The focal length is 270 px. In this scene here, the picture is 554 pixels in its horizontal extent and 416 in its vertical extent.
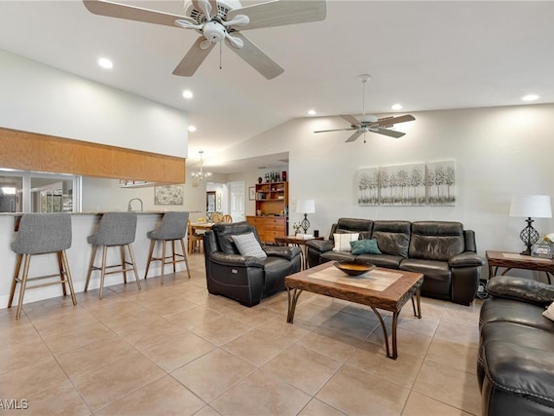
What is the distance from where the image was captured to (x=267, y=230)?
26.9ft

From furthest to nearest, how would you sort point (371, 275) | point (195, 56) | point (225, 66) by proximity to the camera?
point (225, 66)
point (371, 275)
point (195, 56)

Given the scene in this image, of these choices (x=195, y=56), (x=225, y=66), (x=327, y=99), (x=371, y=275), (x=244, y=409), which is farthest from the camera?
(x=327, y=99)

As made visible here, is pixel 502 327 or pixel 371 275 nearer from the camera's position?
pixel 502 327

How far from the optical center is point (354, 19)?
2330 mm

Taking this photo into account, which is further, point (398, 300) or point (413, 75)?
point (413, 75)

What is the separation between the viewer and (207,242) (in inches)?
136

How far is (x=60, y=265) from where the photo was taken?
3.37 meters

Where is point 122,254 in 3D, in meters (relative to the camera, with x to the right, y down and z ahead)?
(-2.27, 0.68, 3.94)

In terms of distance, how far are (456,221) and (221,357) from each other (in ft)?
13.2

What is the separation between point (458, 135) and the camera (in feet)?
14.1

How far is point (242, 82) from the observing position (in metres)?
3.88

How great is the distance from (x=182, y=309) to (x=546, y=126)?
5308 millimetres

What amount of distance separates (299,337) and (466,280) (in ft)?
7.29

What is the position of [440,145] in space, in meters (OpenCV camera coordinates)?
(2.64, -1.00, 4.44)

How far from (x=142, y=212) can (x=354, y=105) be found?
12.6ft

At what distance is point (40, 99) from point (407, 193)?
213 inches

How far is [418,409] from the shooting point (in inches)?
62.4

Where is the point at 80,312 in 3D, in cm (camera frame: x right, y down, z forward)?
(-213, 113, 291)

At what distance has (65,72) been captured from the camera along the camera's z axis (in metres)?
3.52

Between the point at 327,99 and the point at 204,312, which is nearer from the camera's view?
the point at 204,312

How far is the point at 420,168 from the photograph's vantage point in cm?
457

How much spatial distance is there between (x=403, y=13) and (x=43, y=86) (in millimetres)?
4085
